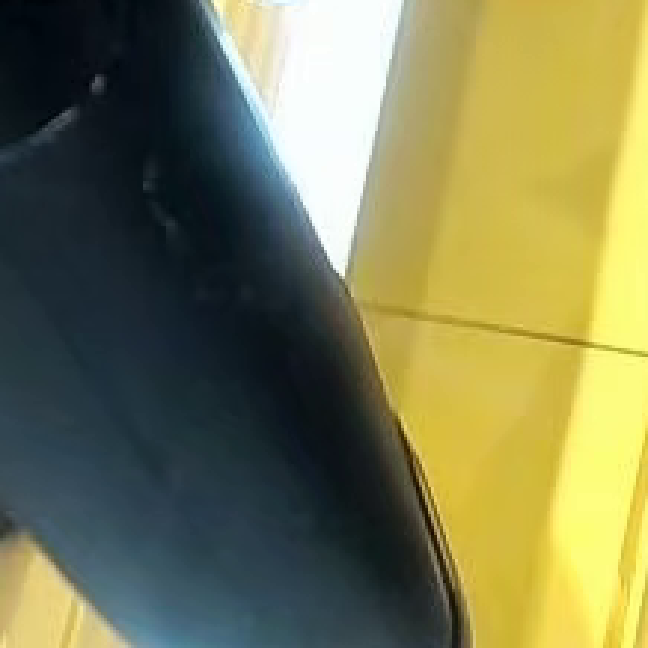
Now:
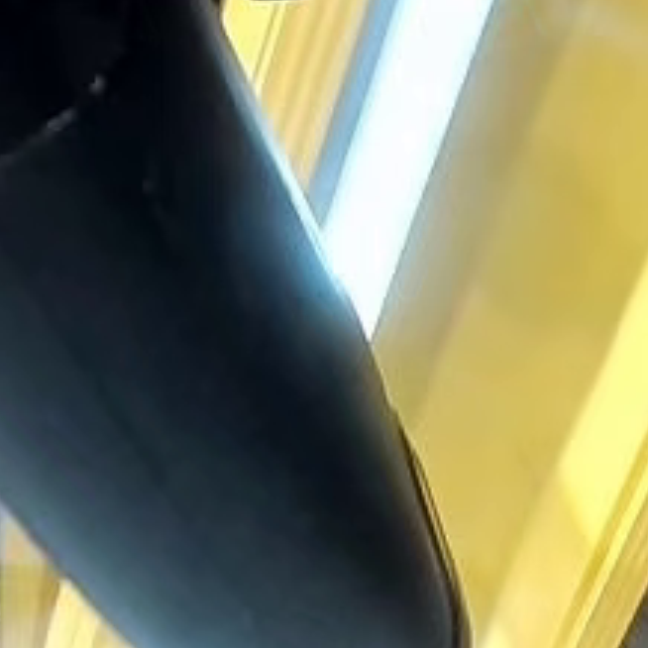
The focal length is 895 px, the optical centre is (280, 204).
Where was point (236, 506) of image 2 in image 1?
on the gripper
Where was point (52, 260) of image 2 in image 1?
on the gripper
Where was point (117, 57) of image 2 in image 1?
on the gripper
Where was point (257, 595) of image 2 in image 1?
on the gripper
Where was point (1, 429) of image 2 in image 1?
on the gripper
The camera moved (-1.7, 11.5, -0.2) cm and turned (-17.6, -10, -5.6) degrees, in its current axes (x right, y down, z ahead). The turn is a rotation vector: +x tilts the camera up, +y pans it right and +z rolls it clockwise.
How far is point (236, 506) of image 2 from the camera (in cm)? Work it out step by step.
Match in image 1: it moves with the camera, so can't triangulate
Depth by eye ≈ 7.9 cm
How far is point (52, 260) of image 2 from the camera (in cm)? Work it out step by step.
Match in image 1: it moves with the camera, so can't triangulate
Depth by eye ≈ 6.3 cm
